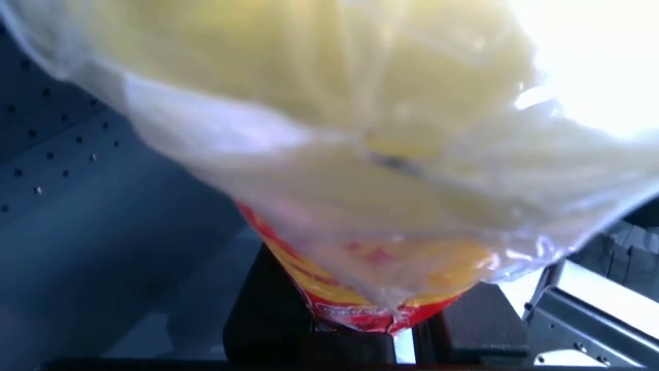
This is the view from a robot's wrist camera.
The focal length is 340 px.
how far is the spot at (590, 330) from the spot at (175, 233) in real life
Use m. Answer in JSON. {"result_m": 0.538}
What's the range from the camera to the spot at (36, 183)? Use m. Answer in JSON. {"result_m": 0.285}
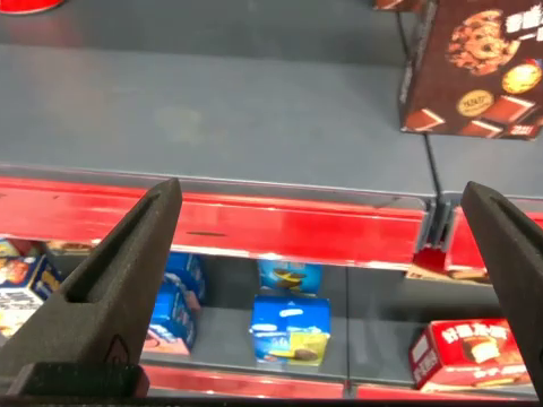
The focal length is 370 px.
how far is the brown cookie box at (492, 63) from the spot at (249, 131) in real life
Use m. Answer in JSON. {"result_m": 0.148}
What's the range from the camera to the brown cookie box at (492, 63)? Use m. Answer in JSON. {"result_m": 0.196}
